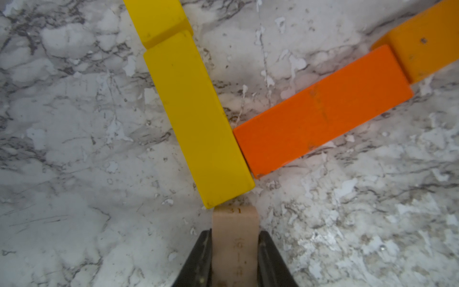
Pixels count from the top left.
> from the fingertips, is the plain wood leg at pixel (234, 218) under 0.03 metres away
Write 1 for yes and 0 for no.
1
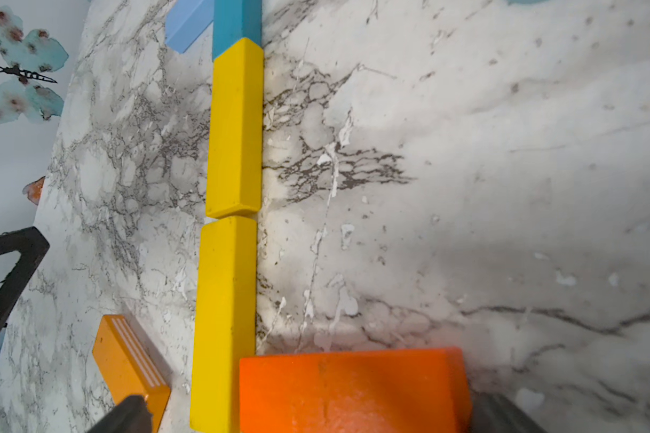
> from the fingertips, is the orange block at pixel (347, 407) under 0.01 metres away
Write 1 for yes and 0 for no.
0
